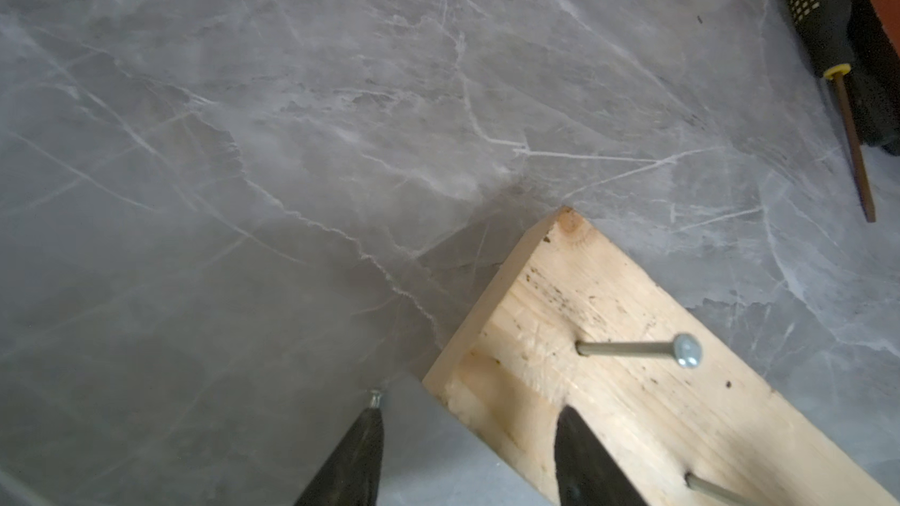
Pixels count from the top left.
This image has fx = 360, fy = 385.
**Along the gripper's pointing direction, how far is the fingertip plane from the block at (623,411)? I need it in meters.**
About 0.018 meters

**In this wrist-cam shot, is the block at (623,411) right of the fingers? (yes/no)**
Yes

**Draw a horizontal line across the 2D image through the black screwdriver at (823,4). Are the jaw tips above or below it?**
Below

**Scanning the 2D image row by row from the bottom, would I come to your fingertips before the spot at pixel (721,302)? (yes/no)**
Yes

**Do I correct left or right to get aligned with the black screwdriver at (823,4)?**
Right

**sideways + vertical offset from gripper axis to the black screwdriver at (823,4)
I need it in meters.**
0.247 meters to the right; 0.104 meters up

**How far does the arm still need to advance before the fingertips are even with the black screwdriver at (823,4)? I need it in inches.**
About 8.9 inches

